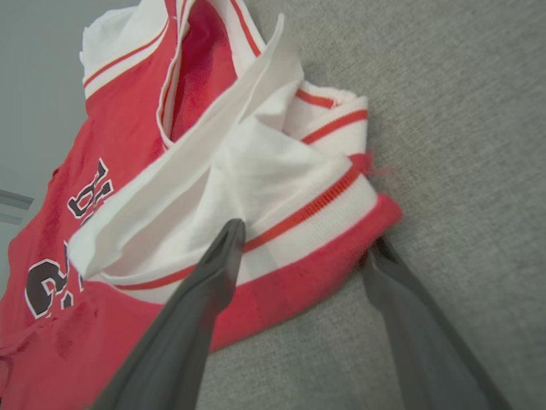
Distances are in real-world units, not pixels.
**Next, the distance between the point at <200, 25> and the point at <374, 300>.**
The vector from the point at <200, 25> to the point at <374, 300> has a length of 18.0 centimeters.

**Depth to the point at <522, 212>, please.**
The depth of the point at <522, 212> is 6.9 centimeters.

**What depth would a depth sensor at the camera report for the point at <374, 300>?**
The point at <374, 300> sits 8.1 centimeters from the camera.

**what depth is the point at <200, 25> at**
The camera sees the point at <200, 25> at a depth of 17.0 centimeters.

